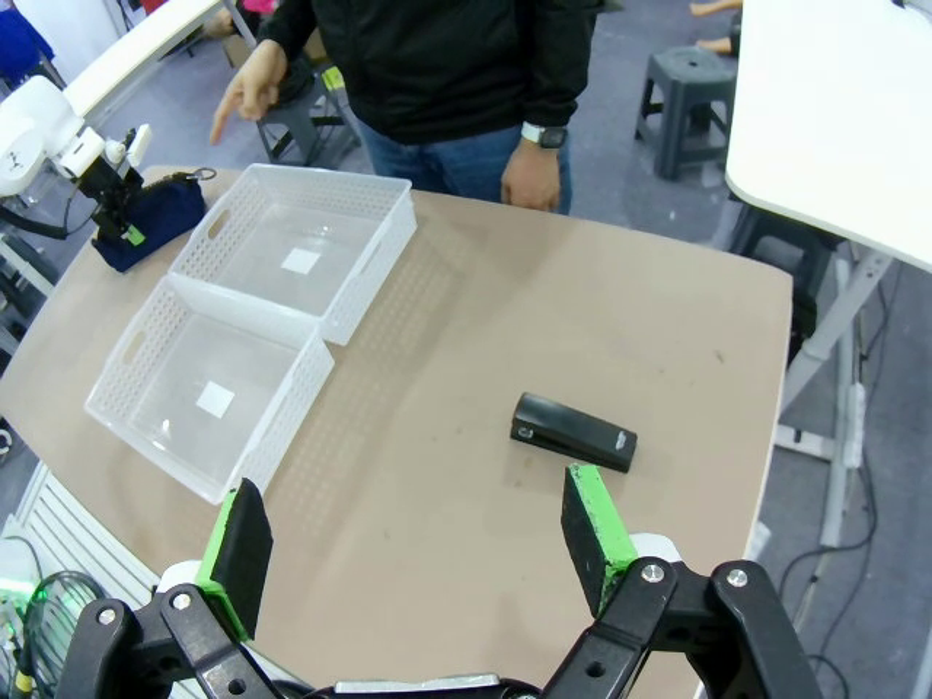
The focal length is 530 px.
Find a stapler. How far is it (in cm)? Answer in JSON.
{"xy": [573, 431], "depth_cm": 45.4}
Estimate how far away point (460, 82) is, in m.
0.662
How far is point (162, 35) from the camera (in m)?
1.384
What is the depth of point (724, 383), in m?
0.491
